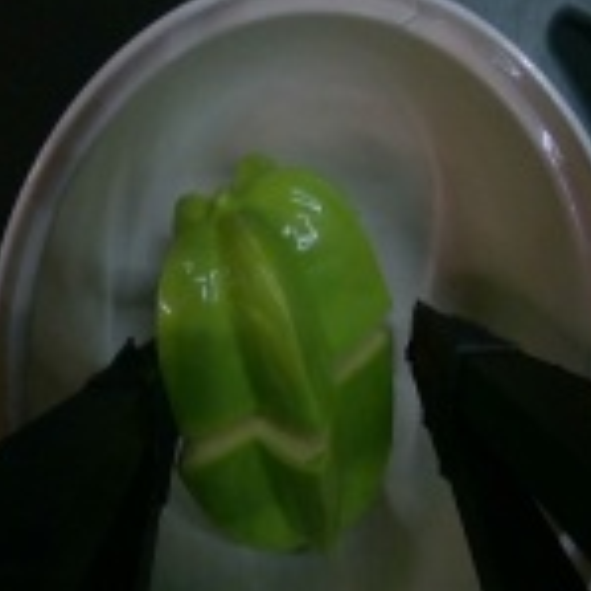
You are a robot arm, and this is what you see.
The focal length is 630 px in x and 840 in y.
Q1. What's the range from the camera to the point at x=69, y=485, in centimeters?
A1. 8.2 cm

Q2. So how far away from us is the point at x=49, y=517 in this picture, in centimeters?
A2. 7.6 cm

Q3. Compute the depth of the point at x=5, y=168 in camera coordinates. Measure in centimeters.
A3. 15.5 cm

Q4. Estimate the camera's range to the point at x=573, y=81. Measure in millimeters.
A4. 160 mm

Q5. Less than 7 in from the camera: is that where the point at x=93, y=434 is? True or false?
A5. true

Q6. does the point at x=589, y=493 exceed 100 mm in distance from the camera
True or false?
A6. false

